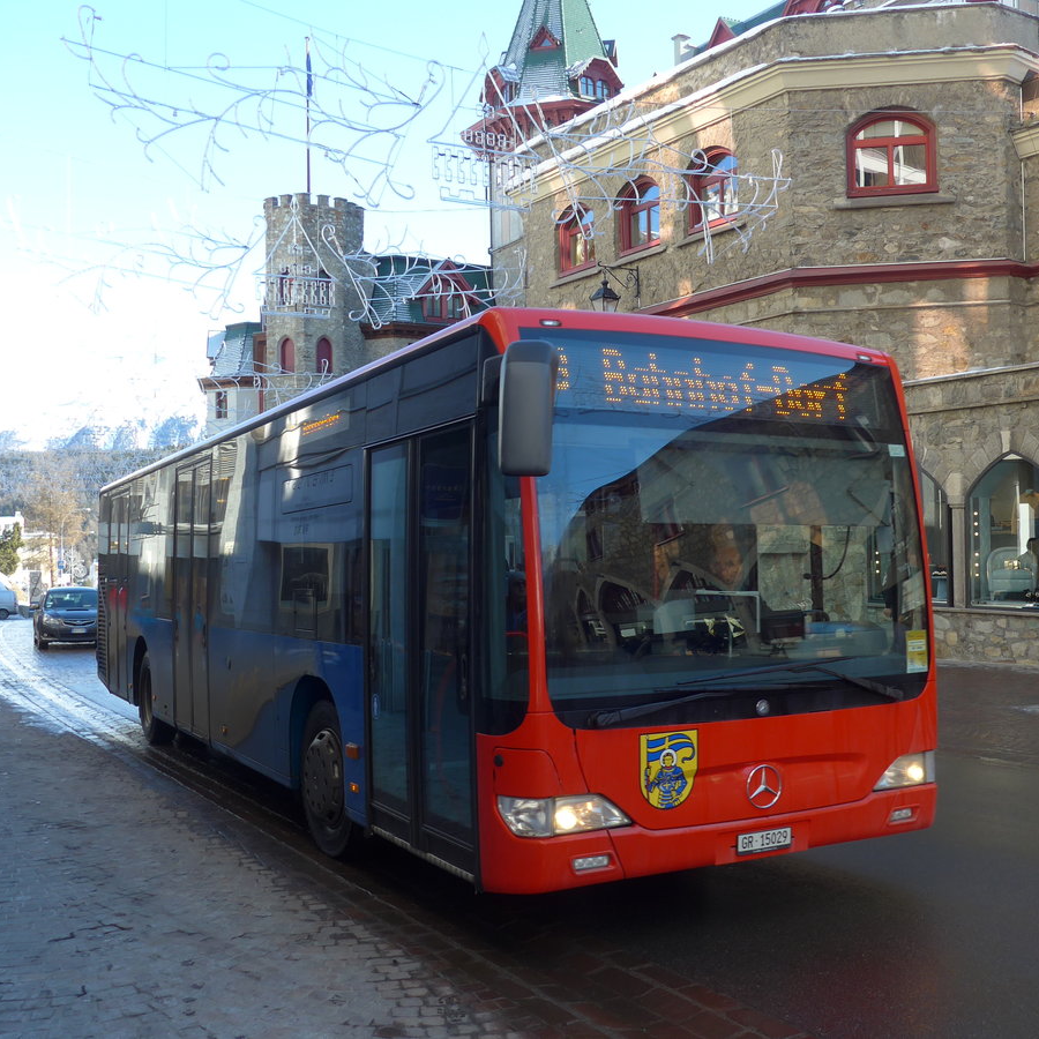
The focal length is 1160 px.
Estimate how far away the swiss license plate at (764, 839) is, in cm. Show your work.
Endpoints: (735, 846), (793, 837)
Physical size: about 27.0 cm
Size in the image = sqrt((793 - 735)^2 + (846 - 837)^2) = 59 px
Depth = focal length * physical size / size in the image = 1160 * 27.0 / 59 = 530.8 cm
